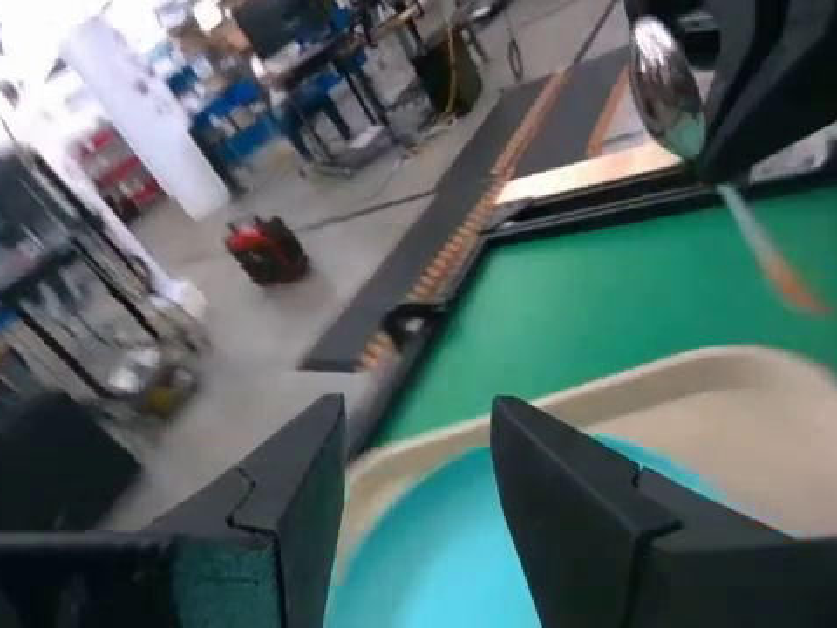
fingertip centering move for the spoon = Right 10.2 centimetres, then up 6.9 centimetres
remaining TCP advance to the spoon = 13.9 centimetres
the beige tray located at (745, 412) left-right relation to gripper = Right
tool tip to the beige tray located at (745, 412) along axis = 21.1 centimetres
